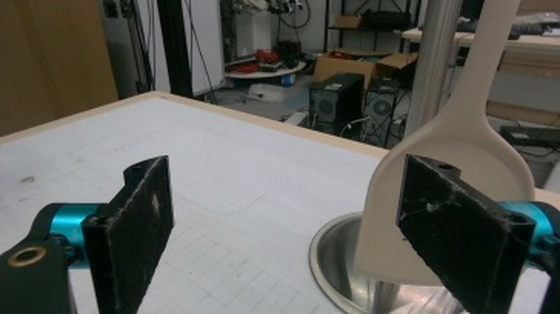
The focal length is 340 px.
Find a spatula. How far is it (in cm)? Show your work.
Location: (457, 139)
Edges: (431, 120), (533, 183)
Apparent size = √((533 - 431)² + (183 - 120)²) = 120 px
True size ≈ 6.3 cm
Distance from the camera = focal length × true size / apparent size = 340 × 6.3 / 120 = 17.9 cm
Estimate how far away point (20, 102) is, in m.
1.705
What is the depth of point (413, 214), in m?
0.095
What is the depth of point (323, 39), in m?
3.372
